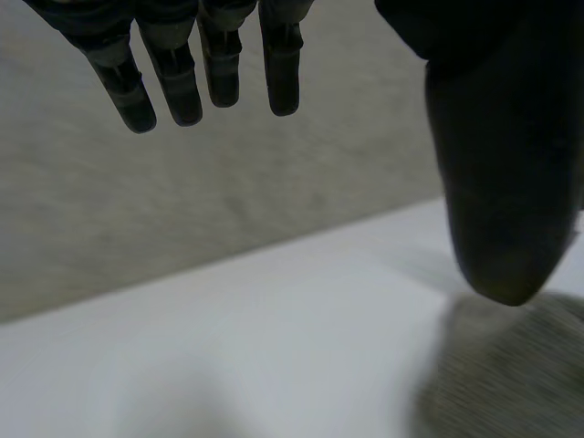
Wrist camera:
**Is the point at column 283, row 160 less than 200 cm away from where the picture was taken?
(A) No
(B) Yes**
(B)

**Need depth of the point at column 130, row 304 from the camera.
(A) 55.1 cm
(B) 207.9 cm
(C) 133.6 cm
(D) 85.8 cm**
(A)

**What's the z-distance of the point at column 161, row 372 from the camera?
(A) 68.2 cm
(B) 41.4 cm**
(B)

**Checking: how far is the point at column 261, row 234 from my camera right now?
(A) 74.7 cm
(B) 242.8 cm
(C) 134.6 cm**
(A)

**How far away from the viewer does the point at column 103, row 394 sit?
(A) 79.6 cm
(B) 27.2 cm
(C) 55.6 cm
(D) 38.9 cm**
(D)

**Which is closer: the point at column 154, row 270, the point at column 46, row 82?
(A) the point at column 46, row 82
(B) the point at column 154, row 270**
(A)

